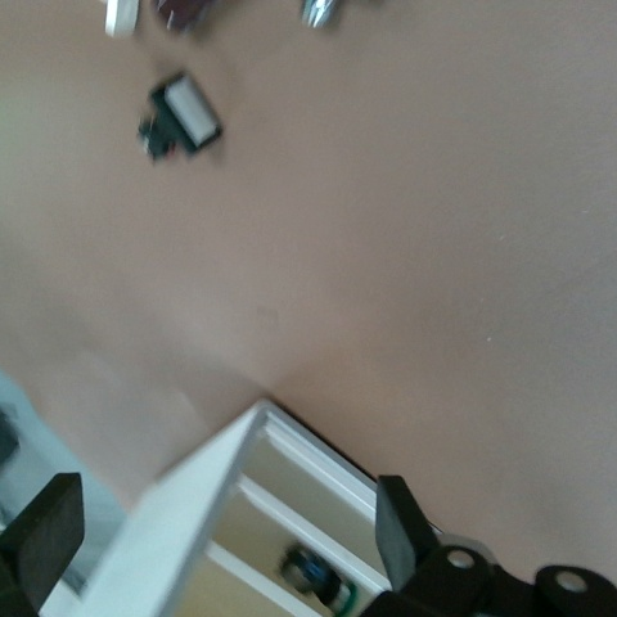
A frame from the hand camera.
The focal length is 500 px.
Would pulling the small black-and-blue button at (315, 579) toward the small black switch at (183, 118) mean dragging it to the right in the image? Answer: No.
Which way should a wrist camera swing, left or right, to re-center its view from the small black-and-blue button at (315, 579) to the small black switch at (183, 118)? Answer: Left.
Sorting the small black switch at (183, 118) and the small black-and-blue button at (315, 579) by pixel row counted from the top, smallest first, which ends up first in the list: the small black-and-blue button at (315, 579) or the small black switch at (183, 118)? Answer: The small black switch.
